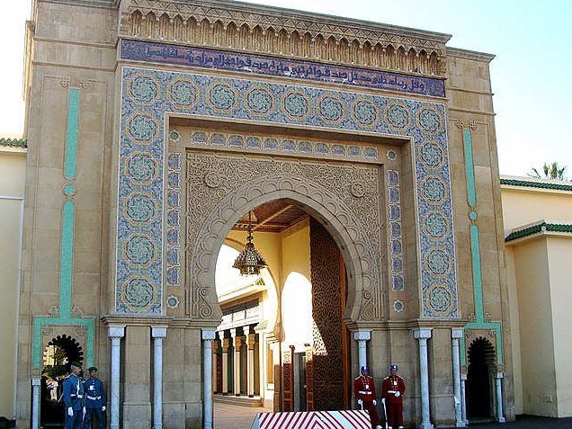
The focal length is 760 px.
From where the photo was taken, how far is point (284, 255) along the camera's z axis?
19864 millimetres

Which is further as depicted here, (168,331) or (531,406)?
(531,406)

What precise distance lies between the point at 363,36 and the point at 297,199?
3.32m

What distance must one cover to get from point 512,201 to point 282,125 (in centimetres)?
638

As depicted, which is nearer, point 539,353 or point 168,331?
point 168,331

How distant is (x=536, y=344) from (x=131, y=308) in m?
8.34

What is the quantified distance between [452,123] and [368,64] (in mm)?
2171

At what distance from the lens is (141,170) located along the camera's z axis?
496 inches

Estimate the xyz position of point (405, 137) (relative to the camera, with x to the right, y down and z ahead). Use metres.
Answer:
(2.23, -1.45, 14.39)

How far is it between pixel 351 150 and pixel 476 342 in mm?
4369

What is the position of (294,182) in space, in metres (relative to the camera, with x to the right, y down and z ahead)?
(0.15, -0.59, 13.96)

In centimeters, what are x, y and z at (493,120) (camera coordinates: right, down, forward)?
(418, -190, 1558)

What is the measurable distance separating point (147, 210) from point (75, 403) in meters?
3.38

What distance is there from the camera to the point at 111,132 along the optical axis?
1295 centimetres

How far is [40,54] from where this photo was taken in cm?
1287

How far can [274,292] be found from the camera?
19.8 m

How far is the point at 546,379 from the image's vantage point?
1520 cm

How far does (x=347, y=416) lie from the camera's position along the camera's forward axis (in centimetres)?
1217

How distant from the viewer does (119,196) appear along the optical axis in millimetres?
12395

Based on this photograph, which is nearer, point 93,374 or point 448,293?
point 93,374

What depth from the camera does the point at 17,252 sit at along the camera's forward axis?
509 inches
